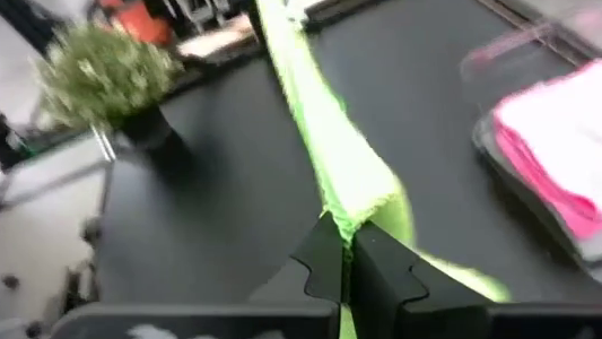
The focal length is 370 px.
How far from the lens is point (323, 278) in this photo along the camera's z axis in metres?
0.065

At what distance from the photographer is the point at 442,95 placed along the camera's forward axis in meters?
0.515

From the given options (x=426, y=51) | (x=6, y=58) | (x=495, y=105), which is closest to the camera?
(x=495, y=105)

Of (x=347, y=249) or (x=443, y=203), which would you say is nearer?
(x=347, y=249)

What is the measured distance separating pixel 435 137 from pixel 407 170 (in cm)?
6.2

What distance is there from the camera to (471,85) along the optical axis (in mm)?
508

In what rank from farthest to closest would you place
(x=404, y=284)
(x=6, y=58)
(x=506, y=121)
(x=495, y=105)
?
(x=6, y=58), (x=495, y=105), (x=506, y=121), (x=404, y=284)

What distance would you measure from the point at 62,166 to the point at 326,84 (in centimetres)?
230.6

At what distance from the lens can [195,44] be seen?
829 millimetres

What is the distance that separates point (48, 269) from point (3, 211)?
76.2 cm

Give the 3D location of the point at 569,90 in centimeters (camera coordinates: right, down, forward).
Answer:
(27.8, -8.1, 37.1)

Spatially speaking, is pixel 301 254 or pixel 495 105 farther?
pixel 495 105

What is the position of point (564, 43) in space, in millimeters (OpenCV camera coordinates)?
(358, -171, 486)

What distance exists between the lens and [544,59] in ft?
1.619

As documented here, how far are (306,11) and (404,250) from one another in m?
0.754

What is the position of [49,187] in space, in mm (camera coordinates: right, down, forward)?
(-1538, 107, 2245)

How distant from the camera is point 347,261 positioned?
87mm

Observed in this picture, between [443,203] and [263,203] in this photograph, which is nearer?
[443,203]

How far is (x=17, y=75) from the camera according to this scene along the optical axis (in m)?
2.809

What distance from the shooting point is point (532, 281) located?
1.109 feet

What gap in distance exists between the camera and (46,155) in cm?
82.5

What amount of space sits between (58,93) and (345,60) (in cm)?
44.3

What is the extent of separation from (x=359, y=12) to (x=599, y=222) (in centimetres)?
56.0
